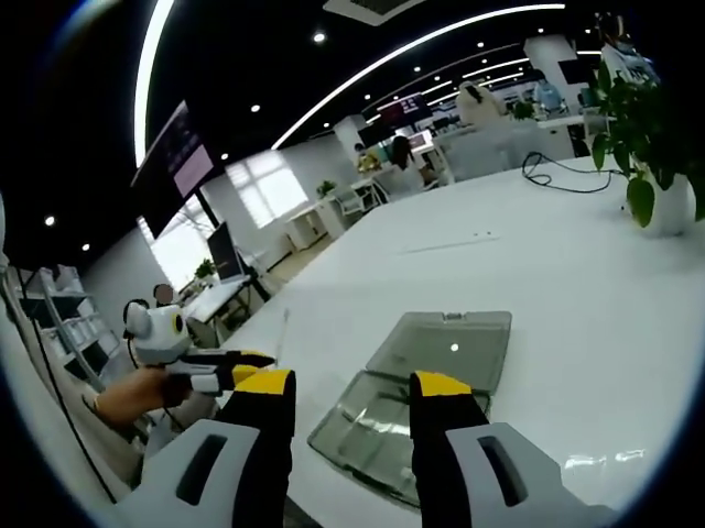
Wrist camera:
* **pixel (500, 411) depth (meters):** 0.168
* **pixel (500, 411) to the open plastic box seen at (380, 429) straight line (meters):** 0.137
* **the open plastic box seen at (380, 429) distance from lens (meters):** 0.224
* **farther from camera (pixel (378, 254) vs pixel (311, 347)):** pixel (378, 254)
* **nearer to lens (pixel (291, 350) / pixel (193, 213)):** pixel (291, 350)
